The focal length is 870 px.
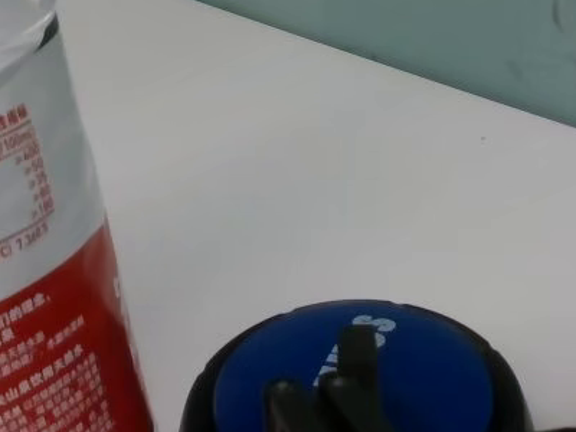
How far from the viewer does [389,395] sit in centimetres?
18.9

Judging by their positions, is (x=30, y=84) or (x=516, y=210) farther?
(x=516, y=210)

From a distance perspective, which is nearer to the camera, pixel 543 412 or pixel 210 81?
pixel 543 412

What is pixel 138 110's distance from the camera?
17.45 inches

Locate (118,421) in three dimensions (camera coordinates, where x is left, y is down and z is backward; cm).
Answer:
(3.2, 3.9, -16.9)

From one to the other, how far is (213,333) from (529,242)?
0.116m

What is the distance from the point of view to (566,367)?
0.249 metres

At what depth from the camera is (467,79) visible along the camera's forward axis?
1.408 feet

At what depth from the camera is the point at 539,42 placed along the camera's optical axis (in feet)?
1.264

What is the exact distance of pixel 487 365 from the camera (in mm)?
201

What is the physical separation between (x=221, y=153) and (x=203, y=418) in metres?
0.208

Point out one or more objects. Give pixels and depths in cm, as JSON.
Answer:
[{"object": "button", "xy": [439, 386], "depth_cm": 19.1}]

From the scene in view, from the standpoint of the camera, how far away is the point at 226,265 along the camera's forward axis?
0.312 metres

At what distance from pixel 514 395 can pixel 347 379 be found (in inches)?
2.50

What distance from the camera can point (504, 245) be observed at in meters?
0.307

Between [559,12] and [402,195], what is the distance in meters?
0.109

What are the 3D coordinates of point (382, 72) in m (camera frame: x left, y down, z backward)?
(-0.050, -0.075, -0.456)

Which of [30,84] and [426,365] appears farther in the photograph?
[426,365]
